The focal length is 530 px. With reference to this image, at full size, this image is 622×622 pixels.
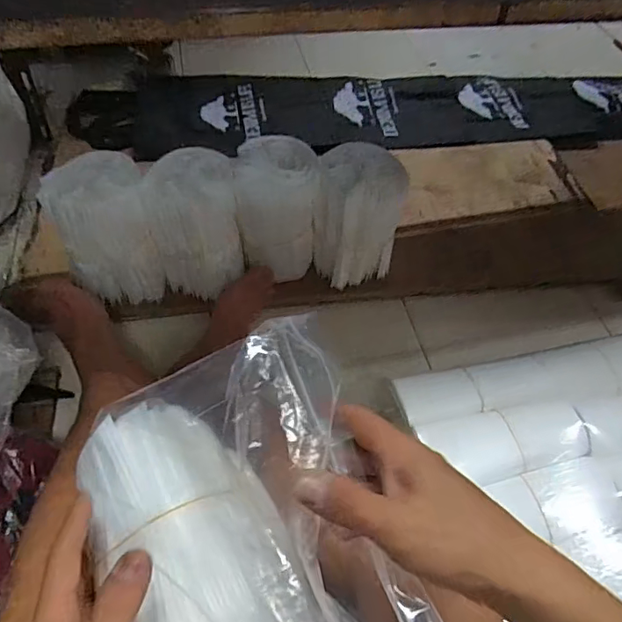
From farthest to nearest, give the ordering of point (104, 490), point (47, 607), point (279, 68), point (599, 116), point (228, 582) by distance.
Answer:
1. point (279, 68)
2. point (599, 116)
3. point (104, 490)
4. point (228, 582)
5. point (47, 607)

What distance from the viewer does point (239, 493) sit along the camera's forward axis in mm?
369

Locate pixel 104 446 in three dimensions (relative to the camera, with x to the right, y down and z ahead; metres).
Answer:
(-0.149, 0.098, 0.382)

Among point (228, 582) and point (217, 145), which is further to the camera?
point (217, 145)

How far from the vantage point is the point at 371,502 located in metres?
0.268

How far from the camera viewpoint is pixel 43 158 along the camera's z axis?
104.4cm

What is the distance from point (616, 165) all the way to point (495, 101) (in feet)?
0.955

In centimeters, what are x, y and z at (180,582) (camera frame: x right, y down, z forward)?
(-8.0, 16.8, 32.8)

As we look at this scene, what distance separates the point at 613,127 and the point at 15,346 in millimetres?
1303

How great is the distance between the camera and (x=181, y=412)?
415 millimetres

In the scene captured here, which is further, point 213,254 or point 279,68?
point 279,68

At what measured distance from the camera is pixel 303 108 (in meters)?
1.142

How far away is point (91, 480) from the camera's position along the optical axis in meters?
0.378

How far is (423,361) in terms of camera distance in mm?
760

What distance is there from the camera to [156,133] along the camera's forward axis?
1.075 m

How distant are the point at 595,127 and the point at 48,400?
47.22 inches

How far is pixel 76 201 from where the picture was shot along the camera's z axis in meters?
0.670

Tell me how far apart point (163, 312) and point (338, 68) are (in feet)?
3.153

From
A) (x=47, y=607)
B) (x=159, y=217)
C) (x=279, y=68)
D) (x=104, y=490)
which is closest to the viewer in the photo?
(x=47, y=607)

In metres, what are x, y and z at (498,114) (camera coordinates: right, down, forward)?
(0.410, -0.429, 1.161)

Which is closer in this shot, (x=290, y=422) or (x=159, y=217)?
(x=290, y=422)

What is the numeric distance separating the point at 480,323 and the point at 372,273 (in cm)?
18.5

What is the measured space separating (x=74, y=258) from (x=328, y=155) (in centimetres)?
37.2
